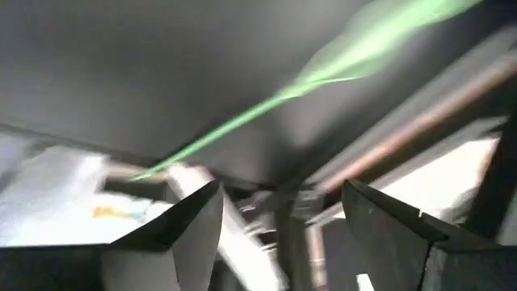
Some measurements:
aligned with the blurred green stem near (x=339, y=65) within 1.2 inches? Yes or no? No
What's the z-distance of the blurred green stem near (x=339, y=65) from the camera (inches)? Roughly 4.9 inches
